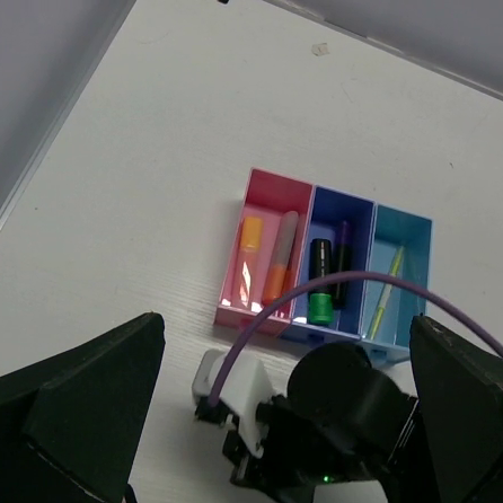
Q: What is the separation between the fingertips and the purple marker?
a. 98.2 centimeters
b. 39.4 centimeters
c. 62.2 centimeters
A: b
